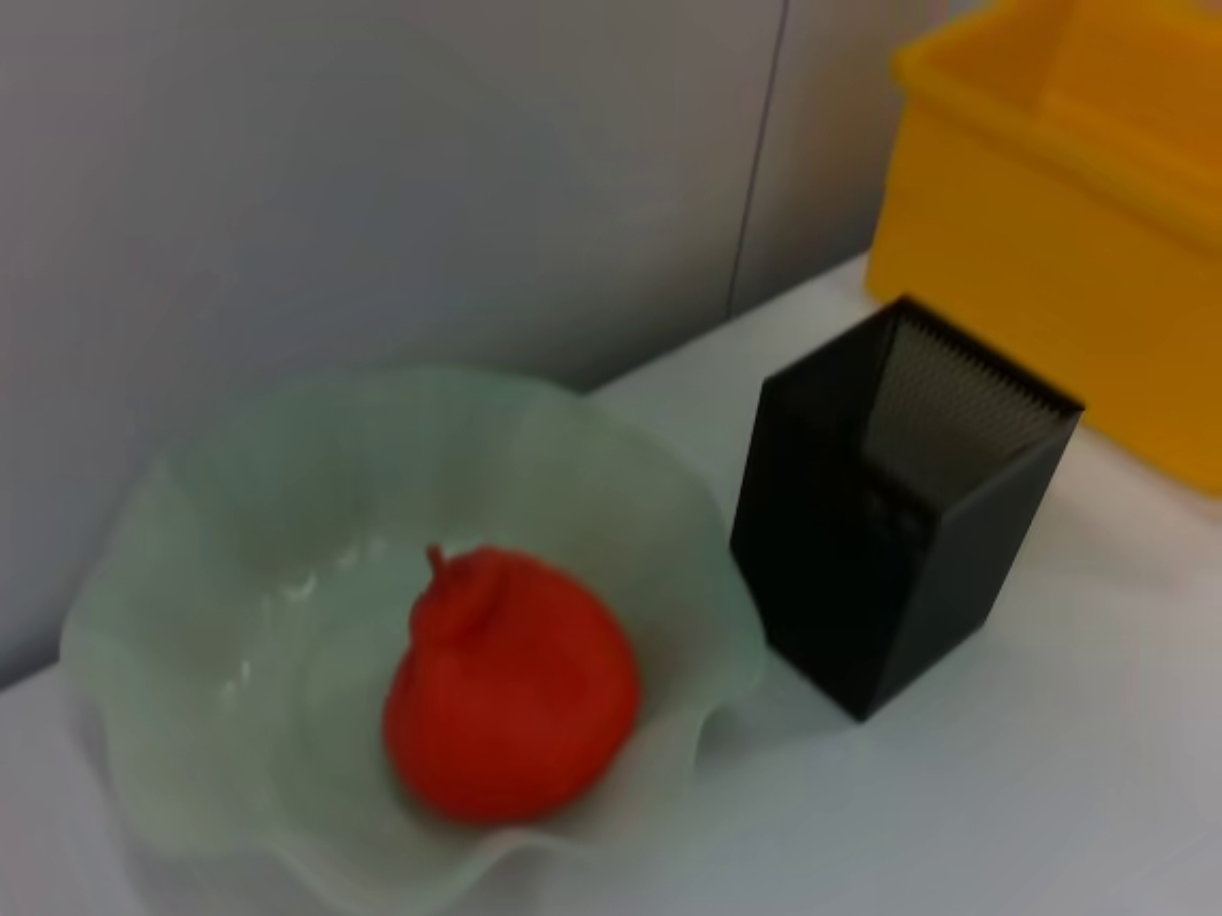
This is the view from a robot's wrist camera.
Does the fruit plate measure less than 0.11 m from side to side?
No.
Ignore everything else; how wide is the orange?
0.077 m.
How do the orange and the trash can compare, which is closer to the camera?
The orange.
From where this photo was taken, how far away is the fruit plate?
0.457 m.
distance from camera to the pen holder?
0.387 m.
